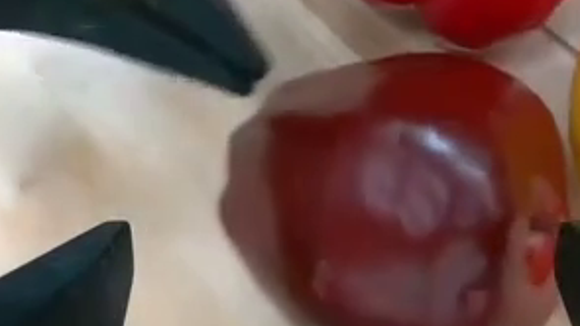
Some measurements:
viewer distance to the spot at (447, 136): 12.3 centimetres
the spot at (425, 162) depth (from camera): 12.1 centimetres
d(the spot at (327, 55), the spot at (4, 163)): 13.0 centimetres
range to the spot at (327, 55): 21.3 centimetres
deeper object, the spot at (118, 150) vs the spot at (386, 154): the spot at (118, 150)
the spot at (4, 140) depth: 24.7 centimetres
the spot at (4, 163) depth (from camera): 24.5 centimetres
